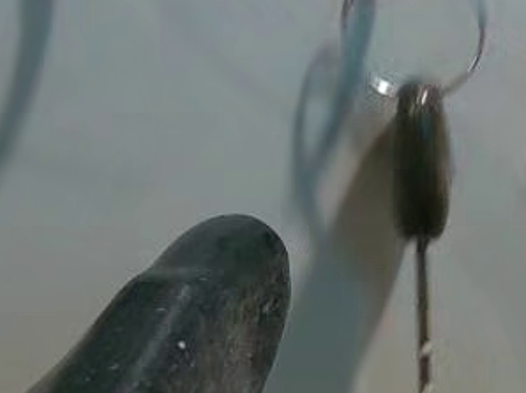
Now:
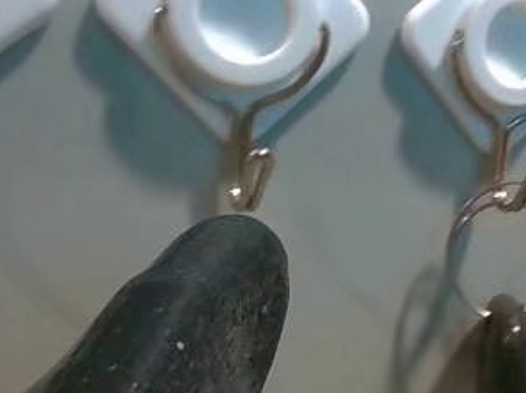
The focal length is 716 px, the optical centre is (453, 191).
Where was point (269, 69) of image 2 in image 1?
out of view
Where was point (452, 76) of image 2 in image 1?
out of view
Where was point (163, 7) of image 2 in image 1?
out of view
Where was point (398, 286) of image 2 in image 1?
[290, 68]
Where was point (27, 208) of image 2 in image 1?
out of view
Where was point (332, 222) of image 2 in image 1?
out of view
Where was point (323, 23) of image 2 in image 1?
out of view
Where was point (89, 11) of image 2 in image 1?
out of view
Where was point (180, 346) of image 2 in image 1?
on the gripper
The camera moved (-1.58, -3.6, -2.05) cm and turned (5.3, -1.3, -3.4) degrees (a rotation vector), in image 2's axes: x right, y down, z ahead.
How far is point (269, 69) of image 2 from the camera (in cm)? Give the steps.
Same point in image 1: out of view, so can't triangulate
Estimated depth ~ 14.0 cm
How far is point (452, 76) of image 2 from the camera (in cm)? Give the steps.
Same point in image 1: out of view, so can't triangulate
Estimated depth ~ 16.2 cm
